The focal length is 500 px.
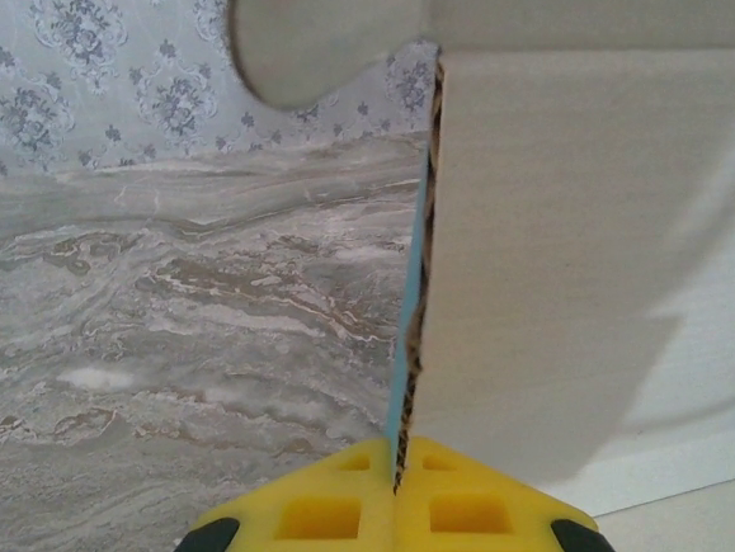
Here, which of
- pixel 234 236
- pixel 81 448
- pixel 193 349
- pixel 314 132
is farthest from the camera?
pixel 314 132

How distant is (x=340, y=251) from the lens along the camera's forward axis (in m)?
0.31

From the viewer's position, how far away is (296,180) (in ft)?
1.30

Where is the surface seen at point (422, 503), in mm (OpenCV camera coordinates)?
(7, 31, 66)

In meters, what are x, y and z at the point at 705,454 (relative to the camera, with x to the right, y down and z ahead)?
(0.106, 0.056, 0.150)

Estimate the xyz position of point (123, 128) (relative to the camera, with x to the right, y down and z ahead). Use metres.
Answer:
(-0.212, -0.128, 0.440)

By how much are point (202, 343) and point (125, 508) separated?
0.08 meters

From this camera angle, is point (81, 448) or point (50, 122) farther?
point (50, 122)

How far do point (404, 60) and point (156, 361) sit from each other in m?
0.39

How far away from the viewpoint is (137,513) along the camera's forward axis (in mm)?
171

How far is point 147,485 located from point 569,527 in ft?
0.54

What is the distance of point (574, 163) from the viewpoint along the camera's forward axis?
66mm

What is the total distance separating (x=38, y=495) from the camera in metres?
0.18

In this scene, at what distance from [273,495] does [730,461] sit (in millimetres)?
165

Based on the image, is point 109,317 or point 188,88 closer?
point 109,317

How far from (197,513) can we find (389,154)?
34.6cm

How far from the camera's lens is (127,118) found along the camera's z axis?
1.433 feet

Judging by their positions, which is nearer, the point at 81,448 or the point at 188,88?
the point at 81,448

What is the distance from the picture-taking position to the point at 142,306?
26.4 centimetres

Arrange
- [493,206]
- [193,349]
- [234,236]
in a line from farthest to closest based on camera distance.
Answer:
[234,236], [193,349], [493,206]

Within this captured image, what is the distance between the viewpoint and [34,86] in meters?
0.40

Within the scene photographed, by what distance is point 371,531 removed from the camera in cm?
6.0

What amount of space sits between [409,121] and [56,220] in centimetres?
34.3
